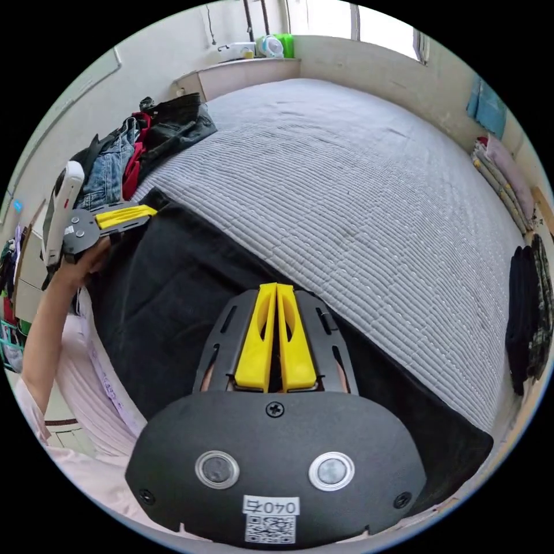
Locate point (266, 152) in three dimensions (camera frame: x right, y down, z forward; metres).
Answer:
(-0.022, -0.286, 0.289)

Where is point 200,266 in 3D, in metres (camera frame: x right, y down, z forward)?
(-0.096, -0.019, 0.189)

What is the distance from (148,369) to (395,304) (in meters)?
0.34

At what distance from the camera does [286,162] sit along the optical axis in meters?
0.27

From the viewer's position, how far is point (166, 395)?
14.6cm

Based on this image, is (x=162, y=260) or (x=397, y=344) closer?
(x=397, y=344)

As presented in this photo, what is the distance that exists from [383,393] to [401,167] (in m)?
0.49

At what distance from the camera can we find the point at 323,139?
0.31 metres

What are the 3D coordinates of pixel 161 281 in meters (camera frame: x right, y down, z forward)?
(-0.160, -0.001, 0.189)

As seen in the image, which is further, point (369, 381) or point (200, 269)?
point (200, 269)

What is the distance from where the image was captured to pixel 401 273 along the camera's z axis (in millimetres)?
190

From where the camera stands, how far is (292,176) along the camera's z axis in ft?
0.83

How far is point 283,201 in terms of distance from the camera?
0.765 feet

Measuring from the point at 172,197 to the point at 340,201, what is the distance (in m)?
0.31

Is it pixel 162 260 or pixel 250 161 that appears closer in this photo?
pixel 162 260

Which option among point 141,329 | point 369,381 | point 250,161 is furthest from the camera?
point 250,161

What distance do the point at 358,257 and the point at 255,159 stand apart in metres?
0.28

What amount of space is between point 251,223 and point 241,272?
3.17 inches

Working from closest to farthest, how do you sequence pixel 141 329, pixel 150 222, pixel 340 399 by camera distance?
pixel 340 399, pixel 141 329, pixel 150 222

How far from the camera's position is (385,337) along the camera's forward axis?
16.3 cm

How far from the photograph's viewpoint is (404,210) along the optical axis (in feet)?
0.75

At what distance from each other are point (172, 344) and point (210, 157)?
40.0 cm

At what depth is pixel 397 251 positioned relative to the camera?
20.1cm
